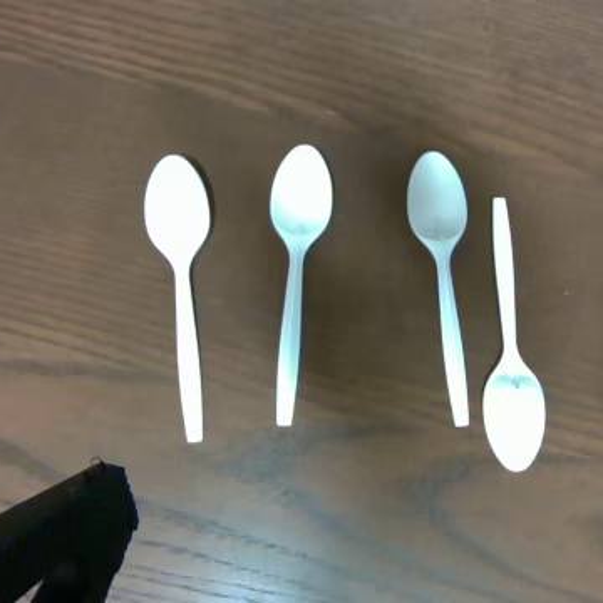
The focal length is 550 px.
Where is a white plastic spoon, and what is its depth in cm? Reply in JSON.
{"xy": [176, 195], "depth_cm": 32.6}
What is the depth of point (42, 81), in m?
0.345
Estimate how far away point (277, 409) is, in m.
0.309
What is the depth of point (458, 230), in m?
0.338
